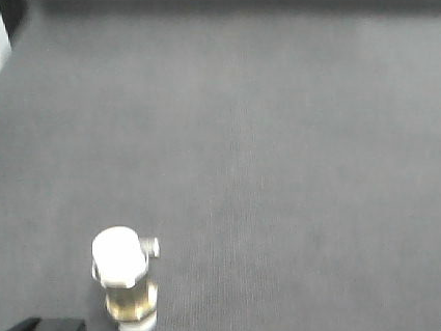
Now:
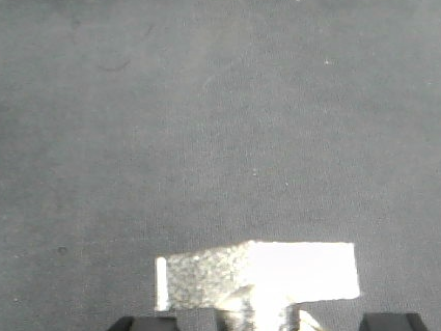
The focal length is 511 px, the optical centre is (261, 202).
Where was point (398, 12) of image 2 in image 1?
[373, 71]
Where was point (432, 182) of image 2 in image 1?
[403, 190]
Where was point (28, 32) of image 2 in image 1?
[38, 64]
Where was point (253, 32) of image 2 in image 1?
[242, 76]
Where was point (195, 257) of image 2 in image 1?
moved
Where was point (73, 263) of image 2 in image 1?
[40, 233]
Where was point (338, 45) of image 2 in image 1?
[318, 88]
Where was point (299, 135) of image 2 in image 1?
[277, 148]
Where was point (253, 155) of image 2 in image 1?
[232, 160]
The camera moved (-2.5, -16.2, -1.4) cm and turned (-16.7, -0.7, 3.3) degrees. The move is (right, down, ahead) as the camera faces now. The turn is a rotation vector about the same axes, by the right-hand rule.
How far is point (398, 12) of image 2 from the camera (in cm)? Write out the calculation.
In image 1: (373, 71)
Lens distortion: small
With the camera's turn undone = (373, 71) rotated by (16.7, 0.7, -3.3) degrees = (382, -114)
Shift in y = -114 − 12 = -126 px
Pixels from centre = -114 − 202 = -316 px
Depth = (focal length × move down − pixels from centre × move ahead) / shift = (511 × (-16.2) − (-316) × (-1.4)) / (-126) = (-8278.2 − 442.4) / (-126) = -8720.6 / (-126) = 69.2 cm
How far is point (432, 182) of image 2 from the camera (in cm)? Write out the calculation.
In image 1: (403, 190)
Lens distortion: small
With the camera's turn undone = (403, 190) rotated by (16.7, 0.7, -3.3) degrees = (412, 26)
Shift in y = 26 − 182 = -156 px
Pixels from centre = 26 − 202 = -176 px
Depth = (focal length × move down − pixels from centre × move ahead) / shift = (511 × (-16.2) − (-176) × (-1.4)) / (-156) = (-8278.2 − 246.4) / (-156) = -8524.6 / (-156) = 54.6 cm
